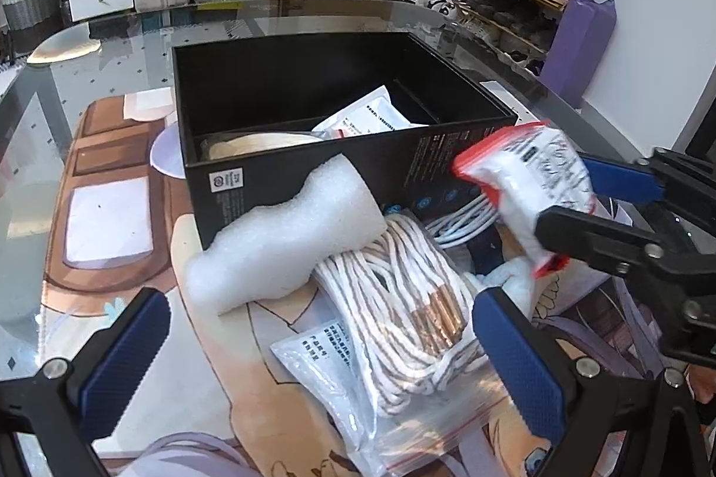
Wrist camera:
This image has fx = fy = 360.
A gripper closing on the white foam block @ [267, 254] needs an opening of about 4.0 cm.
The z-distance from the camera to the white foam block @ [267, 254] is 14.7 cm.
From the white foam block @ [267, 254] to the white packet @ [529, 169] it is 11.5 cm.
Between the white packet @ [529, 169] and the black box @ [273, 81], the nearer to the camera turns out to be the white packet.
